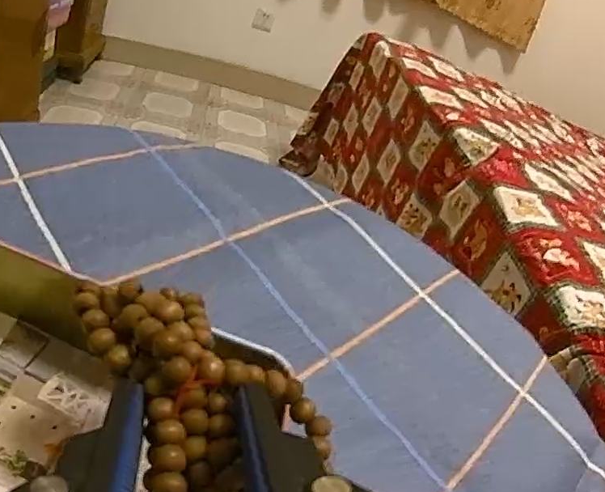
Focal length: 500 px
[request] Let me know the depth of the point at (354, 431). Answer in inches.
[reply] Approximately 8.5 in.
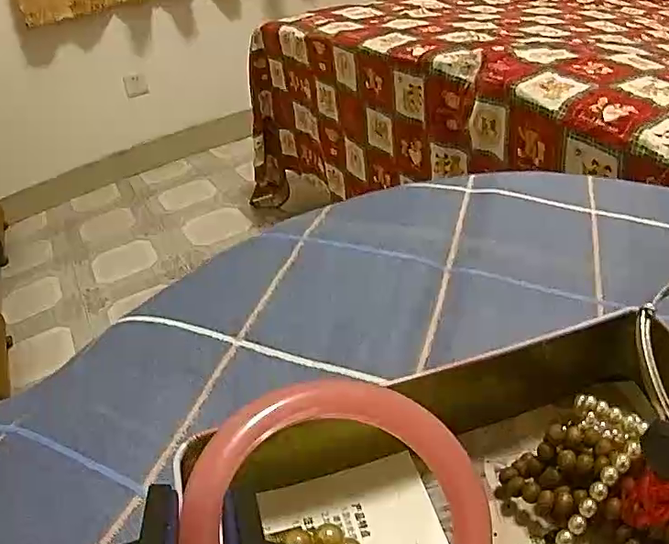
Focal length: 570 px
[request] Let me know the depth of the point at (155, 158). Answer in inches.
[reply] Approximately 85.3 in.
